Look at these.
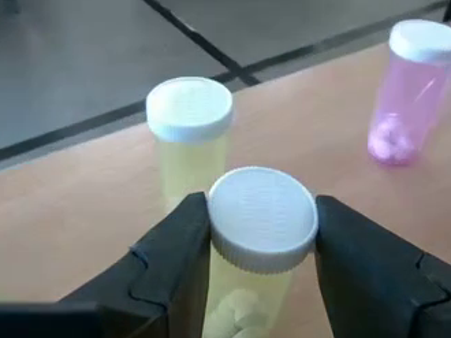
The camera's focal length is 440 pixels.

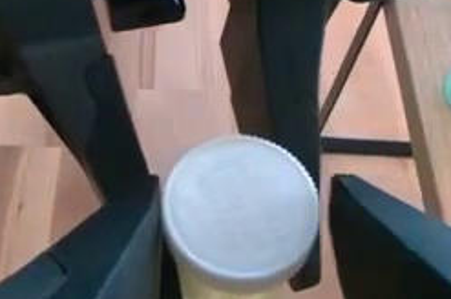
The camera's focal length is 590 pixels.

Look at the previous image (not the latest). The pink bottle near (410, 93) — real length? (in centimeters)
In real life, the pink bottle near (410, 93) is about 6 cm long.
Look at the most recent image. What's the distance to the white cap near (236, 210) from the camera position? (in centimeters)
The distance between the lens and the white cap near (236, 210) is 10 cm.
